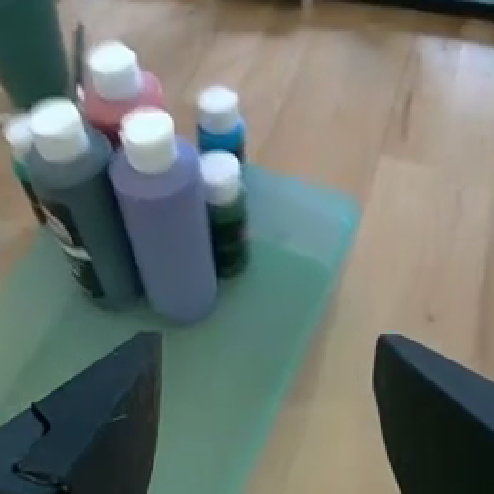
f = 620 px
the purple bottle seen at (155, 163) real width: 5 cm.
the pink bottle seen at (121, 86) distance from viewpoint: 35 cm.
